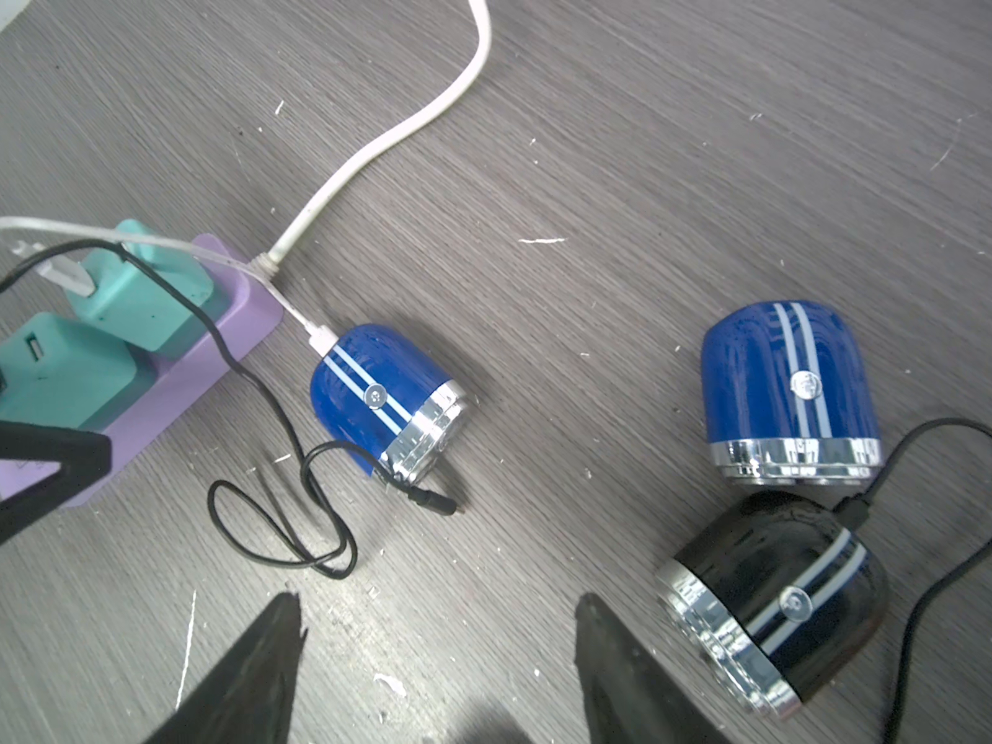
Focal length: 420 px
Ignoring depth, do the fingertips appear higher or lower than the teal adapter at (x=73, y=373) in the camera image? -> lower
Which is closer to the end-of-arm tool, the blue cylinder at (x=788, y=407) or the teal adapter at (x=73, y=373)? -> blue cylinder
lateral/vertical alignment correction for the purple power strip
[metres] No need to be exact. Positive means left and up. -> 0.10, 0.02
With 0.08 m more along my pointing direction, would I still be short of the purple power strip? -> yep
